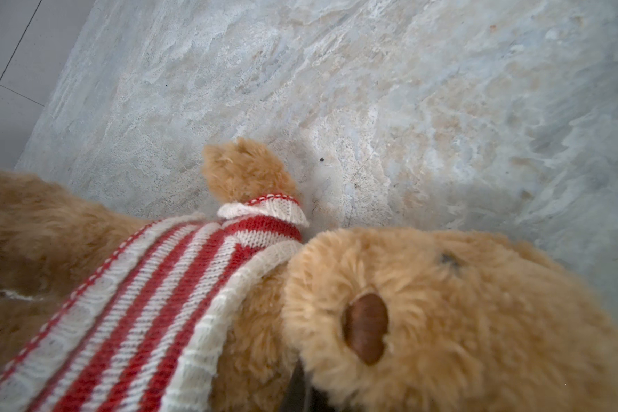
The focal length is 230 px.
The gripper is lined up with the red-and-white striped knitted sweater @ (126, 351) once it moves 6.6 centimeters left and 1.5 centimeters up.
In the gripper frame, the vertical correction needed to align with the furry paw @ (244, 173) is 4.9 centimeters up.
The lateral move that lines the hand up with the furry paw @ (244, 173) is 4.3 centimeters left.
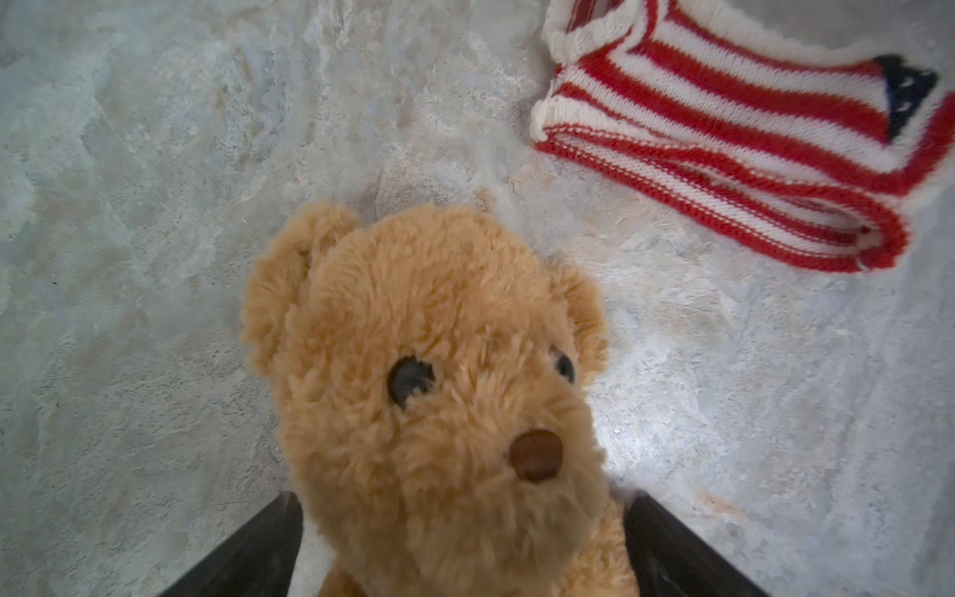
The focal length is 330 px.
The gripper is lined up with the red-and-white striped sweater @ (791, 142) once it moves 16.0 centimeters right and 8.7 centimeters up.
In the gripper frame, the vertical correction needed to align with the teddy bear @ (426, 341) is 4.0 centimeters up.
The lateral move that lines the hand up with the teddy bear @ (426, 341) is 0.9 centimeters left.
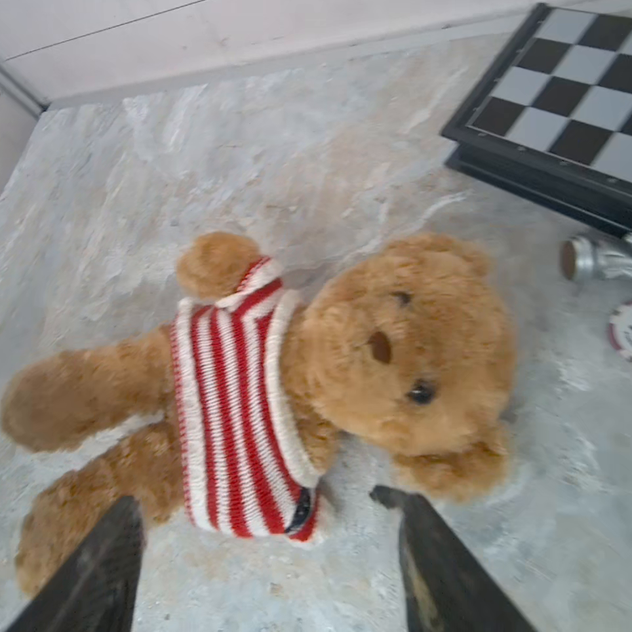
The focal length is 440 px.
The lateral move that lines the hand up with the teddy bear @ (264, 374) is 0.4 centimeters right.
